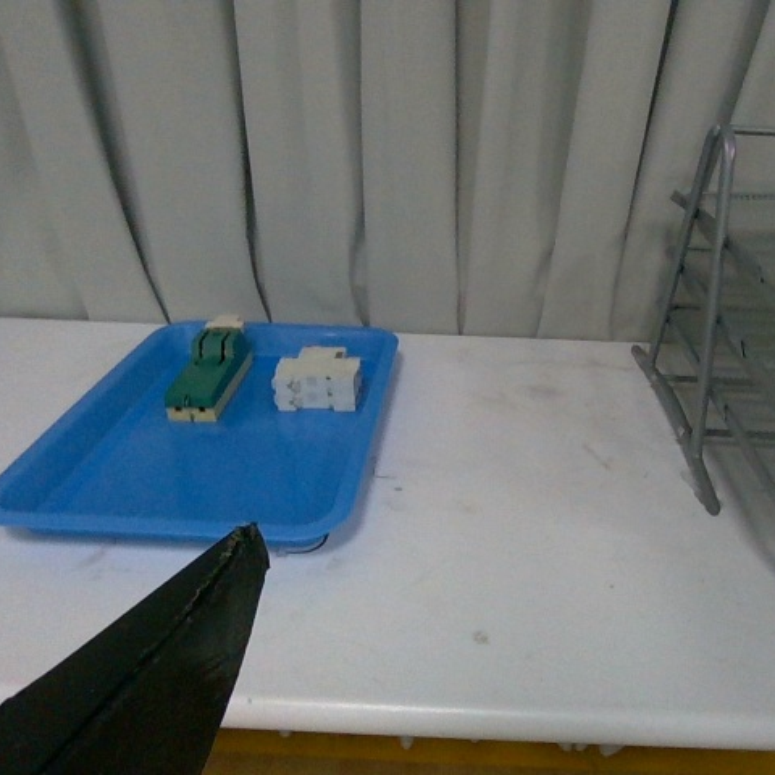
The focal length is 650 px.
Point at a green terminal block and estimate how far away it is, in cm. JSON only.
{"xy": [205, 386], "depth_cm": 59.5}
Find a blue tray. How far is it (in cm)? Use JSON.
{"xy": [115, 469], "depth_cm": 53.2}
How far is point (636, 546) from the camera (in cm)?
46.7
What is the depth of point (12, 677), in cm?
36.9
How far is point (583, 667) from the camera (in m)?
0.38
